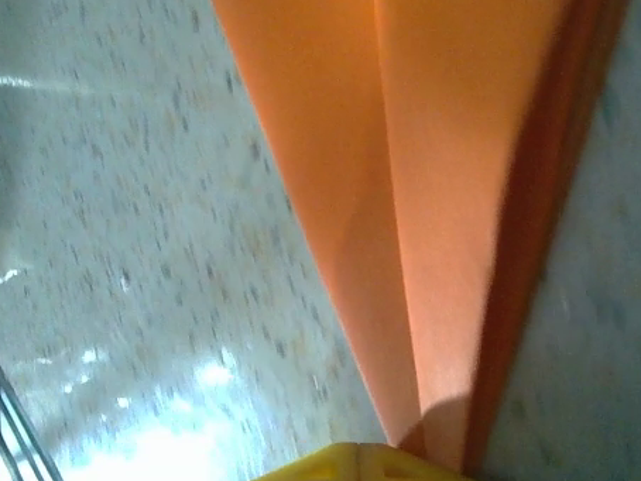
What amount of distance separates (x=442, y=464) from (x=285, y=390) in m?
0.04

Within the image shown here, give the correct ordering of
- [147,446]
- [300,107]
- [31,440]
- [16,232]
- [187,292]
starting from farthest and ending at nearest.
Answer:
[31,440]
[16,232]
[147,446]
[187,292]
[300,107]

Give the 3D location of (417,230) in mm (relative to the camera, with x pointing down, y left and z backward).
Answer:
(-1, -13, -76)

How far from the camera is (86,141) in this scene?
168 millimetres

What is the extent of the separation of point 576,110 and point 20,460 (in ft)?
1.06

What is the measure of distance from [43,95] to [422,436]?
0.17m

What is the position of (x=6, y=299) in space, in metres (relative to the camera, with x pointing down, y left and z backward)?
(0.028, 0.146, -0.264)

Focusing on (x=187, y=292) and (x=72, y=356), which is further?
(x=72, y=356)

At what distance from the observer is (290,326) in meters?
0.11

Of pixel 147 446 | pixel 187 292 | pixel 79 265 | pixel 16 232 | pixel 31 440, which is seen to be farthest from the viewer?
pixel 31 440

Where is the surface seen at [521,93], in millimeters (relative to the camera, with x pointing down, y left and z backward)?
(-17, -23, -62)

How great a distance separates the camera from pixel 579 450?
0.07 m

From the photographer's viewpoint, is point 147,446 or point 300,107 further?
point 147,446

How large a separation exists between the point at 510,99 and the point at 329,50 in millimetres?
33

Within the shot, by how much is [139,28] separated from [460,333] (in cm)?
10.8

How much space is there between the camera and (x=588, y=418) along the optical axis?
0.210ft

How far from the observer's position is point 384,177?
8.0 cm

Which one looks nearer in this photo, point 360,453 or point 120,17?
point 360,453

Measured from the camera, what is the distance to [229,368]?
124 millimetres

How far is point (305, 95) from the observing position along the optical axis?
0.300 ft

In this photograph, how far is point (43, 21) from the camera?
0.18m

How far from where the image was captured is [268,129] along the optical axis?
0.10 metres
